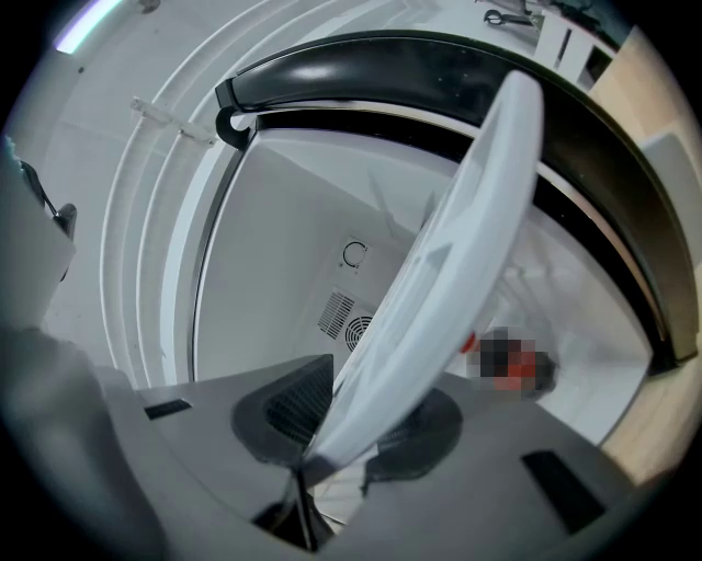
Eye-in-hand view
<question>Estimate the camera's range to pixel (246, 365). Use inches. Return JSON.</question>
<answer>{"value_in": 8.9}</answer>
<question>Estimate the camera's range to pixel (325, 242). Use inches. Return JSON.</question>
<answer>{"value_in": 10.8}</answer>
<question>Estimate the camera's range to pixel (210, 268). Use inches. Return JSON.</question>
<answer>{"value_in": 5.0}</answer>
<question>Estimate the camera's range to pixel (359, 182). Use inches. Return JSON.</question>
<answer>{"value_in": 4.5}</answer>
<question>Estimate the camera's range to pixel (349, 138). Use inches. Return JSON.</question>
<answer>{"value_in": 3.1}</answer>
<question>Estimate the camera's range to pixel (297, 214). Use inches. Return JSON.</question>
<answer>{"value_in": 7.3}</answer>
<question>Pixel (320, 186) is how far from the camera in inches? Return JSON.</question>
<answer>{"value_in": 6.2}</answer>
